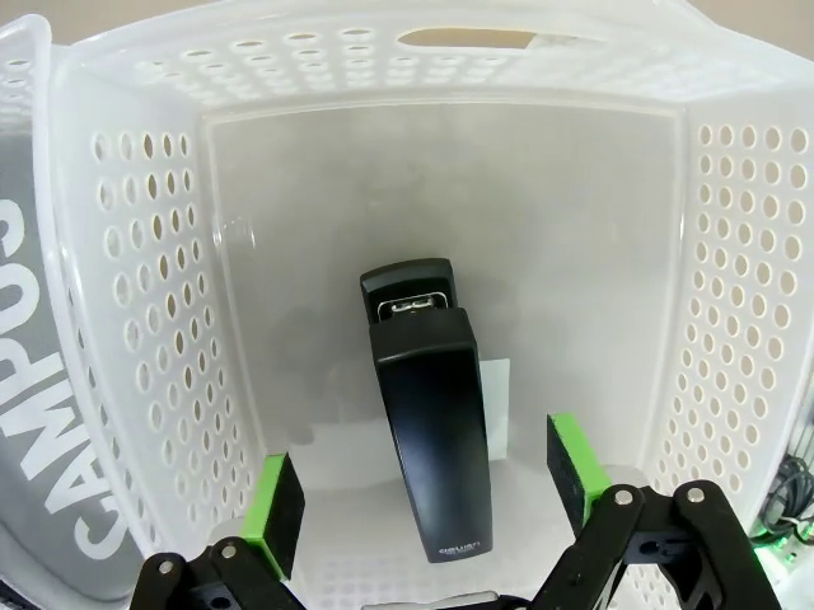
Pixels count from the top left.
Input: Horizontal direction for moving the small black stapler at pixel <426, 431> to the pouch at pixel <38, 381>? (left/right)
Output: Left
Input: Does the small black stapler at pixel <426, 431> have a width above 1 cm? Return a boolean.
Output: True
